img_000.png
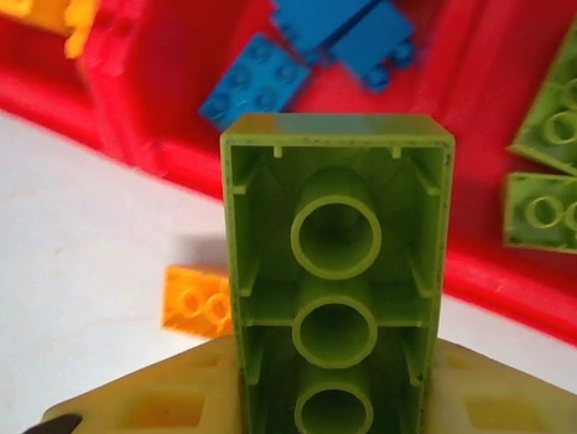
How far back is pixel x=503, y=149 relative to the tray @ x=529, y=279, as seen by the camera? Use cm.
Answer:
3.6 cm farther.
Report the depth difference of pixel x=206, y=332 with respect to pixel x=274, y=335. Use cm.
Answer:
14.9 cm more distance.
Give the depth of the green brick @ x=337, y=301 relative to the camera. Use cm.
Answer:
7.9 cm, roughly.
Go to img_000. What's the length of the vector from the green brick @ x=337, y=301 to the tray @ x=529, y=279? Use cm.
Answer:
About 13.4 cm.
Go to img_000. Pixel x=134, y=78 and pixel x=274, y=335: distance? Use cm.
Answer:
13.3 cm
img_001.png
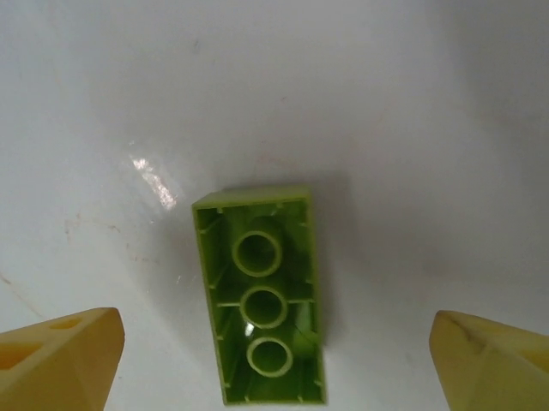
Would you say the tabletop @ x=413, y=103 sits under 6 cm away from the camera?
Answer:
no
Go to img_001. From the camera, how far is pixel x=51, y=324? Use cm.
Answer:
I'd say 7.9 cm.
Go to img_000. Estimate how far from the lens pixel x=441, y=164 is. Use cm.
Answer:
Approximately 6.8 cm.
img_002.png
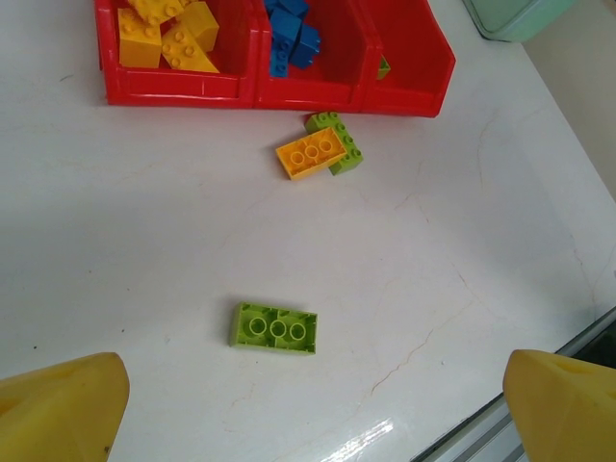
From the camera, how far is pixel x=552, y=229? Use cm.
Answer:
53.0 cm.
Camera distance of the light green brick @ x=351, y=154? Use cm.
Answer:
I'd estimate 38.7 cm.
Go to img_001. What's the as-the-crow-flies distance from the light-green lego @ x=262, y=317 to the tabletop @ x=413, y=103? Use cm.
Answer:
The distance is about 7.8 cm.
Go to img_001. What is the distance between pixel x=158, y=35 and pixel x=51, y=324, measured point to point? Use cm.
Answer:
I'd say 8.6 cm.
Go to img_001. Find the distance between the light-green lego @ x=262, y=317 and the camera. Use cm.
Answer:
Approximately 9.7 cm.
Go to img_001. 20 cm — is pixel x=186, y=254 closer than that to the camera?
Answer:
yes
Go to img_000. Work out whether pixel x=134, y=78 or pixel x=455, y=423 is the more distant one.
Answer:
Pixel x=134, y=78, by depth.
